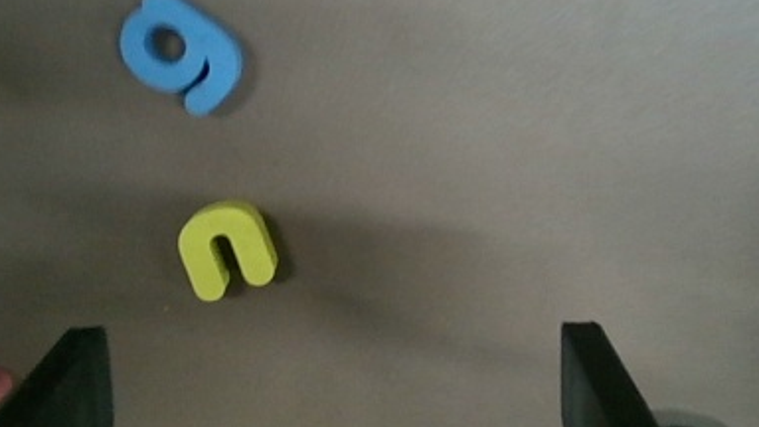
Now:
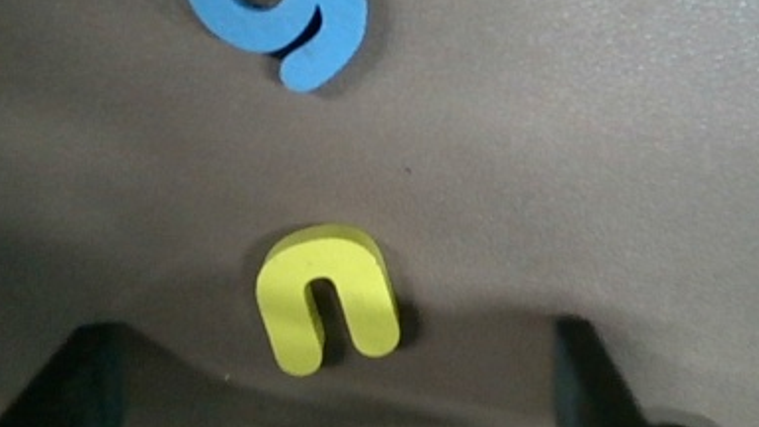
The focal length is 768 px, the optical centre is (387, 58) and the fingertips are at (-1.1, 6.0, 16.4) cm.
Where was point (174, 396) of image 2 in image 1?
[129, 321]
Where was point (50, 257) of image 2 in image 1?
[44, 233]
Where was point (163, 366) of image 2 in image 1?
[120, 301]
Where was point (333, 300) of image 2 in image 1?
[229, 249]
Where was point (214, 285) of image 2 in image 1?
[152, 244]
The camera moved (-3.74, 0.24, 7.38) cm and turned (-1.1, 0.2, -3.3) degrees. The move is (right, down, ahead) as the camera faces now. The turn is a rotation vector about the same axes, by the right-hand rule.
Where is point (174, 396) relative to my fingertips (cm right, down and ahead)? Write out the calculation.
In image 1: (129, 321)
Lens distortion: small
Without the rotation = (129, 321) rotated by (1.1, -0.2, 3.3) degrees = (113, 290)
Disparity in y = 290 - 396 = -106 px
Pixels from centre = 290 - 58 = 232 px
Depth = (focal length × move down - pixels from centre × move ahead) / disparity = (768 × 0.24 - 232 × 7.38) / (-106) = (184.32 - 1712.16) / (-106) = -1527.84 / (-106) = 14.4 cm
Right of the camera = (x - centre x) × depth / focal length = (174 - 387) × 14.4 / 768 = -4.0 cm
Down from the camera = (y - centre y) × depth / focal length = (396 - 58) × 14.4 / 768 = 6.3 cm
Offset = (right, down, depth) - fingertips = (-4.0, 6.3, 14.4) - (-1.1, 6.0, 16.4) = (-2.9, 0.3, -2.0) cm
If I closed now, would that point be between the fingertips? maybe
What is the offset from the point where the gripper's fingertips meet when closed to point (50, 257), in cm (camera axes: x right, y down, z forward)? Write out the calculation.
In image 1: (44, 233)
Lens distortion: small
Without the rotation = (44, 233) rotated by (1.1, -0.2, 3.3) degrees = (33, 198)
Disparity in y = 198 - 257 = -59 px
Pixels from centre = 198 - 58 = 140 px
Depth = (focal length × move down - pixels from centre × move ahead) / disparity = (768 × 0.24 - 140 × 7.38) / (-59) = (184.32 - 1033.2) / (-59) = -848.88 / (-59) = 14.4 cm
Right of the camera = (x - centre x) × depth / focal length = (50 - 387) × 14.4 / 768 = -6.3 cm
Down from the camera = (y - centre y) × depth / focal length = (257 - 58) × 14.4 / 768 = 3.7 cm
Offset = (right, down, depth) - fingertips = (-6.3, 3.7, 14.4) - (-1.1, 6.0, 16.4) = (-5.2, -2.3, -2.0) cm
If I closed now, would that point be between the fingertips? no
